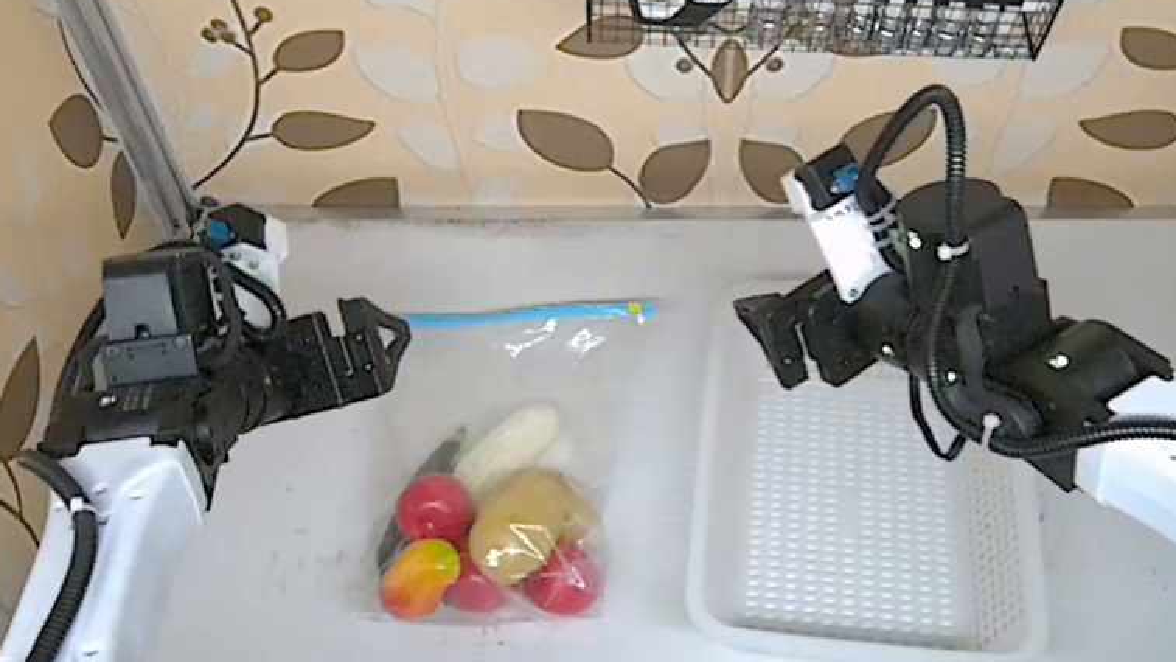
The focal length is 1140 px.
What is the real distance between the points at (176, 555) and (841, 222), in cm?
42.0
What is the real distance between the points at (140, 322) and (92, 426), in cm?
7.5
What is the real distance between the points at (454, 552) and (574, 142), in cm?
48.0
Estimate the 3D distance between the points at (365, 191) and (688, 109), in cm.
36.4
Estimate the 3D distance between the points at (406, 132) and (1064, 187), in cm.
70.3
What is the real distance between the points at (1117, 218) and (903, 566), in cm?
50.3
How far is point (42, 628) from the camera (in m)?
0.464
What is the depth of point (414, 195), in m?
1.258
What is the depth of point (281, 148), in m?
1.205
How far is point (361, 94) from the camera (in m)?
1.136
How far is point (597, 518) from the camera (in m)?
0.994
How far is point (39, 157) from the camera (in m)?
1.018
